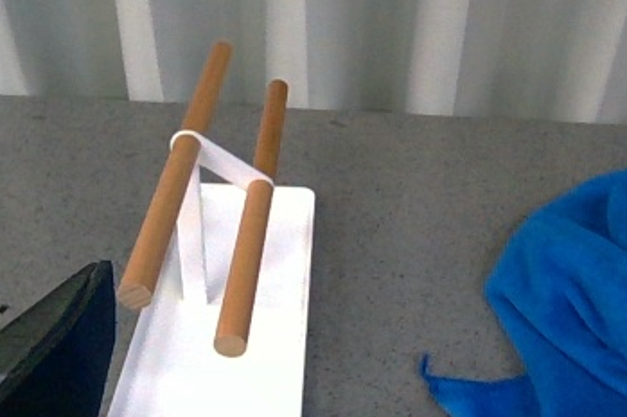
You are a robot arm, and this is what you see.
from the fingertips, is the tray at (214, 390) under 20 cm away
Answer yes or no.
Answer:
no
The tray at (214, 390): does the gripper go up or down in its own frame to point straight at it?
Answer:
down
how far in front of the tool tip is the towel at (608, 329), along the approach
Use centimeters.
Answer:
23.9 cm
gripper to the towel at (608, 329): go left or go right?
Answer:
right
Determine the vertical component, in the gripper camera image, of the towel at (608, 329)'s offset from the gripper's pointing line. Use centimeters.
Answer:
24.4 cm down
